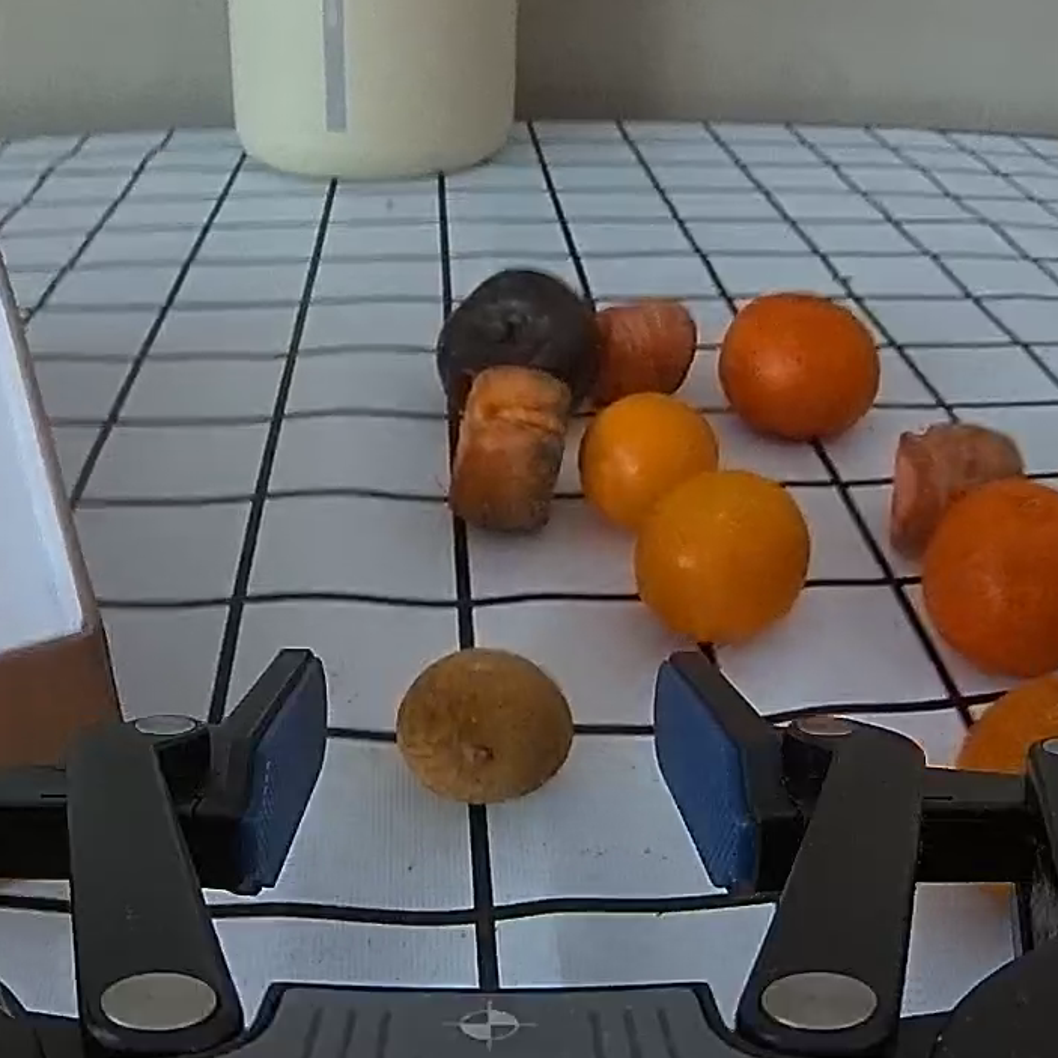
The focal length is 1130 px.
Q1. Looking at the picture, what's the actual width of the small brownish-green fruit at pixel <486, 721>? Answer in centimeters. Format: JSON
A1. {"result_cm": 2.7}

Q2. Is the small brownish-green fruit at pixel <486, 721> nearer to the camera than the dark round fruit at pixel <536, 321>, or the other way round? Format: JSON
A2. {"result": "small brownish-green fruit"}

